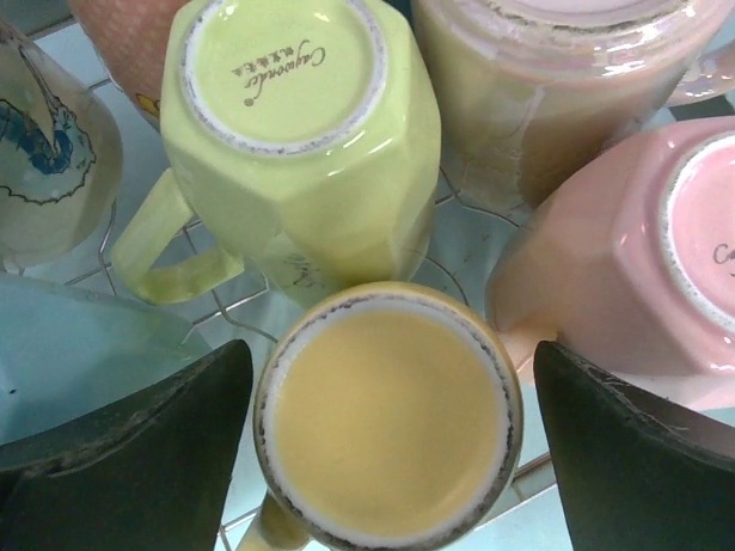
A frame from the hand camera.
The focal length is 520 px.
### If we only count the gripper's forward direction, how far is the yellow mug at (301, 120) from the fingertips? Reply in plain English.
Something like 0.020m.

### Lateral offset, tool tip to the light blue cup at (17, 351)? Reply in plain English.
Close to 0.082m left.

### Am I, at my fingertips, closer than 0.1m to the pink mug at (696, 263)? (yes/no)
Yes.

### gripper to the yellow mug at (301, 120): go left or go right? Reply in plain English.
The answer is left.

